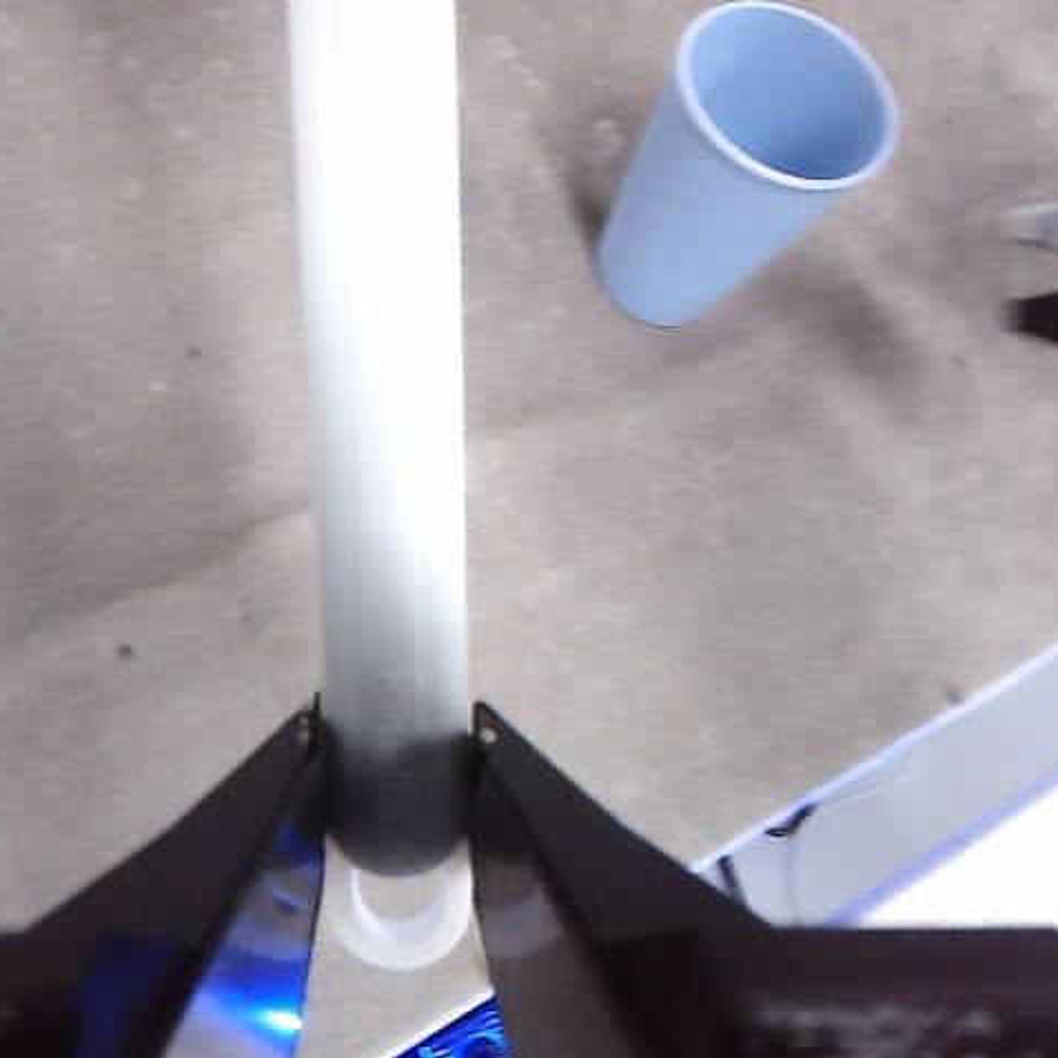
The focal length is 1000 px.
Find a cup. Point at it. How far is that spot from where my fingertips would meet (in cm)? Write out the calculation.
Where the fingertips would meet: pixel (395, 736), depth ~ 13.3 cm
Cup: pixel (775, 112), depth ~ 39.4 cm
Ahead = object depth - fingertip depth = 39.4 - 13.3 = 26.1 cm
Right of the fingertips ~ 14.8 cm
Down from the fingertips ~ -19.1 cm
Total distance = sqrt(ahead**2 + right**2 + down**2) = sqrt(26.1**2 + 14.8**2 + (-19.1)**2) = 35.6 cm
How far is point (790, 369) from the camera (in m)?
0.451
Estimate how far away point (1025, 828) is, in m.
0.388
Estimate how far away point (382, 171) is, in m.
0.104
